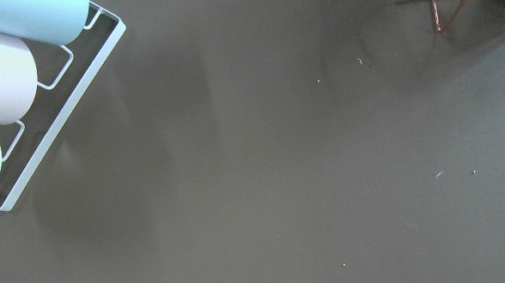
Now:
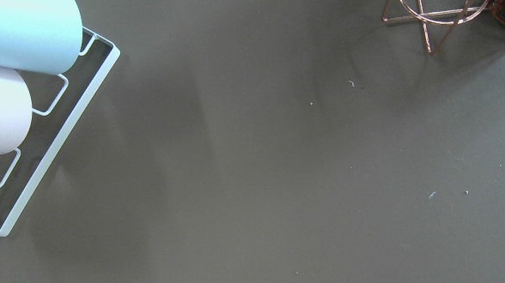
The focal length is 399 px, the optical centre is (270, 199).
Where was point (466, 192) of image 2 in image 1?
[474, 172]
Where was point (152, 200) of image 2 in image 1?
[156, 176]
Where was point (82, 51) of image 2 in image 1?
[87, 25]
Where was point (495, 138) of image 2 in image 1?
[503, 118]
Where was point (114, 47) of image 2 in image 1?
[120, 21]
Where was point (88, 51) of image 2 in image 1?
[93, 25]
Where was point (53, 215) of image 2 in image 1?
[57, 190]
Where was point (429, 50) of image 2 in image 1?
[439, 28]
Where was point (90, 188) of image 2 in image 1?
[94, 163]
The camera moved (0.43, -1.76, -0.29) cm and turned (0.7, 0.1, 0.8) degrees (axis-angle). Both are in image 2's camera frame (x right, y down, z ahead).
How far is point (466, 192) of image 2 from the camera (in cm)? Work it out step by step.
Match in image 1: (474, 172)
Lens distortion: small
With the camera's turn undone = (474, 172) rotated by (-0.7, -0.1, -0.8) degrees = (473, 174)
Shift in y = 174 - 192 = -18 px
Pixels from centre = 174 - 199 = -25 px
Depth = (focal length * move down - pixels from centre * move ahead) / shift = (399 * (-1.76) - (-25) * (-0.29)) / (-18) = (-702.24 - 7.25) / (-18) = -709.49 / (-18) = 39.4 cm
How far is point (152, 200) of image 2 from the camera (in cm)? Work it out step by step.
Match in image 1: (156, 176)
Lens distortion: small
With the camera's turn undone = (156, 176) rotated by (-0.7, -0.1, -0.8) degrees = (155, 182)
Shift in y = 182 - 200 = -18 px
Pixels from centre = 182 - 199 = -17 px
Depth = (focal length * move down - pixels from centre * move ahead) / shift = (399 * (-1.76) - (-17) * (-0.29)) / (-18) = (-702.24 - 4.93) / (-18) = -707.17 / (-18) = 39.3 cm
